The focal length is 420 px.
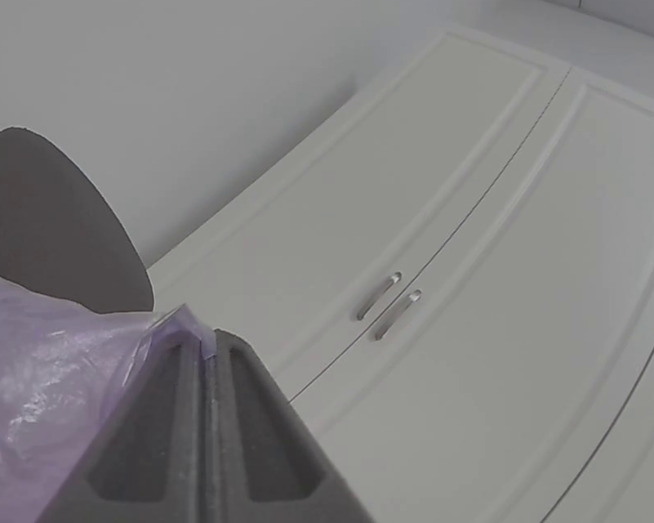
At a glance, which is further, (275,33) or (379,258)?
(275,33)

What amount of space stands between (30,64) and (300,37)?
708 mm

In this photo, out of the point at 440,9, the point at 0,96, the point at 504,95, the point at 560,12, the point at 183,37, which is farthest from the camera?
the point at 560,12

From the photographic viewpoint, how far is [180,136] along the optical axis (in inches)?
37.59

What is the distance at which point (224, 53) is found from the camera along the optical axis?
0.886 metres

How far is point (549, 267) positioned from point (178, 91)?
830mm

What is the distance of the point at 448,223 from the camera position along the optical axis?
2.670ft

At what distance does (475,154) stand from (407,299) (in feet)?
1.125

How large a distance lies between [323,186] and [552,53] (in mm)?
1427

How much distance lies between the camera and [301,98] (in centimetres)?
119.2

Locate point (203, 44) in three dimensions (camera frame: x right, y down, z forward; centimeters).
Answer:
(-26.3, -47.6, 82.9)

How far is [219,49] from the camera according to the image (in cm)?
86.8

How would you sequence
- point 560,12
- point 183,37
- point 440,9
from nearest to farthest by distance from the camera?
1. point 183,37
2. point 440,9
3. point 560,12

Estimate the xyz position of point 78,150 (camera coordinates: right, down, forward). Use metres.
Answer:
(-0.518, -0.212, 0.768)

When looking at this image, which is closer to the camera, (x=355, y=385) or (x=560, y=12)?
(x=355, y=385)

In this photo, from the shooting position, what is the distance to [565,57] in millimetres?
1615

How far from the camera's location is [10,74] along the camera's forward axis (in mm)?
560

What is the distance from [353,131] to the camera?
0.953 m

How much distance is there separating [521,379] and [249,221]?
57.3cm

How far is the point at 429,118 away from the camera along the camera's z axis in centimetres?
93.3

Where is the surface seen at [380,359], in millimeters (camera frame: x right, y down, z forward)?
(89, 159, 725)

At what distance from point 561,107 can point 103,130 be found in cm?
101.2
